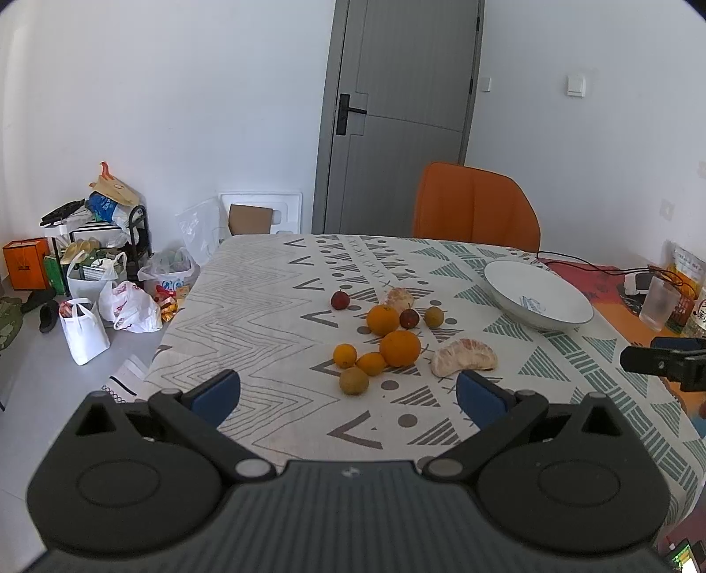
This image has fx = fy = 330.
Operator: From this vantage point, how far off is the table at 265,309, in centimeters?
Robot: Looks like 40.7 cm.
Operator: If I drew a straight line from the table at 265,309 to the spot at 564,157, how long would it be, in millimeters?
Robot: Around 1301 mm, point to point.
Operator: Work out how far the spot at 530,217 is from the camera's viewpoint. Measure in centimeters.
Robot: 95.2 cm, roughly.
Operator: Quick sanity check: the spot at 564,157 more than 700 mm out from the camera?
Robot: yes
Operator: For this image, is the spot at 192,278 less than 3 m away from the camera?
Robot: yes
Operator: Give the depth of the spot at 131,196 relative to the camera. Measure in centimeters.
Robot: Depth: 145.2 cm.
